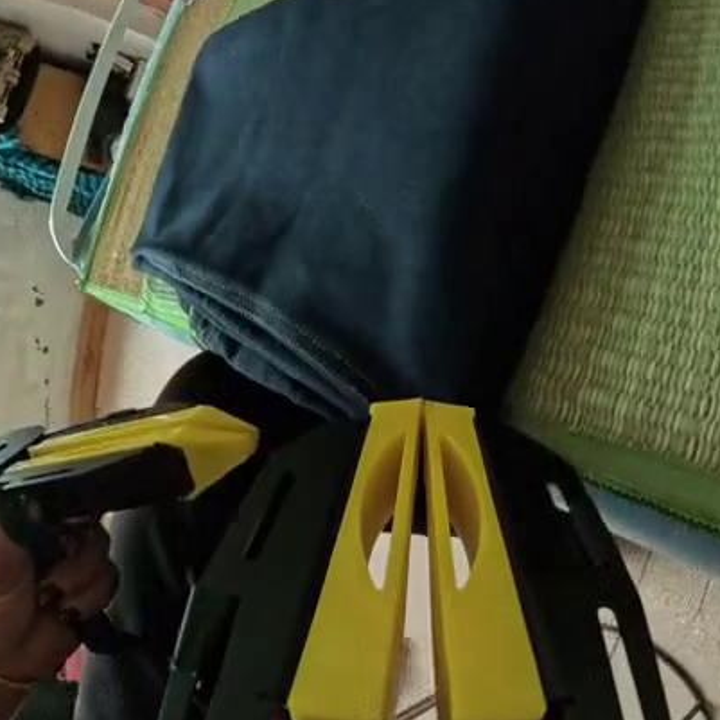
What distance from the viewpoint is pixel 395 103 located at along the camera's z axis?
0.292 meters

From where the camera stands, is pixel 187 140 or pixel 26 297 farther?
pixel 26 297

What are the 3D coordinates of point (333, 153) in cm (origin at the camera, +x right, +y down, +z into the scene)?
(-2.0, -14.0, 33.1)

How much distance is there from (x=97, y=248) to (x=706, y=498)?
41.23 inches

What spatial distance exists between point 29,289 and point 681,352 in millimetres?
3657

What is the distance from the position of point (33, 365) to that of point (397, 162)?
3585 millimetres

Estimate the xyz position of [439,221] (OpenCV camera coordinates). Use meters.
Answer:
(0.039, -0.071, 0.252)

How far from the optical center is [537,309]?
0.243 meters

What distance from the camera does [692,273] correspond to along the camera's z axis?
0.185m

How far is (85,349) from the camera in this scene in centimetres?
329.1

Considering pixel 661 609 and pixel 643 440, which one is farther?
pixel 661 609

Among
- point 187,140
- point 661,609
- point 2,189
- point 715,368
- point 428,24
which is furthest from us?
point 2,189

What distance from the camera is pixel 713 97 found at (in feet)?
0.618

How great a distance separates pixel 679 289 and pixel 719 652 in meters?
0.801

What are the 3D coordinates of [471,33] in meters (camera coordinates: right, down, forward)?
(0.056, -0.183, 0.247)

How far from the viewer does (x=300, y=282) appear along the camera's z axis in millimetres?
322

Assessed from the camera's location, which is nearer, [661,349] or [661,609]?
[661,349]

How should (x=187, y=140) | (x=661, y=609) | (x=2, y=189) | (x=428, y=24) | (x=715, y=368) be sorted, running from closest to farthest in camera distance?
(x=715, y=368), (x=428, y=24), (x=187, y=140), (x=661, y=609), (x=2, y=189)

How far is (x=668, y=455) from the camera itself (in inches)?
7.00

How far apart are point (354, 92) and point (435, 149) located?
0.103 metres

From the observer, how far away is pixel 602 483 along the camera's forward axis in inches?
7.69

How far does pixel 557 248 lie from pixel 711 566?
0.166 meters

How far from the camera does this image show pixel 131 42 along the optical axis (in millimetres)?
2081
